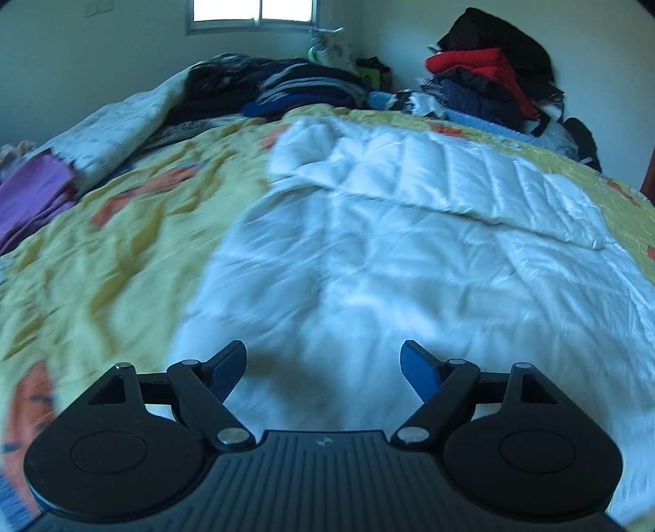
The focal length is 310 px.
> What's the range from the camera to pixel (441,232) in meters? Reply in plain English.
It's about 0.262 m away.
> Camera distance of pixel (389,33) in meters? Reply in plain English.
Looks like 2.006 m.
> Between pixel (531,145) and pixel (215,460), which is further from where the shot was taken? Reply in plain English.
Pixel (531,145) is the farther one.
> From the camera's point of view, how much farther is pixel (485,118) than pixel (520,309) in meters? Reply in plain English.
Just about 1.119 m.
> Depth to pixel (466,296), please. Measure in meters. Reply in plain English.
Roughly 0.207 m from the viewpoint.
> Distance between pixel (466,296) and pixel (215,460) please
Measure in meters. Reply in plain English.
They're about 0.201 m apart.
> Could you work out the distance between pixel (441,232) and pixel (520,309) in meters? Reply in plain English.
That's roughly 0.103 m.
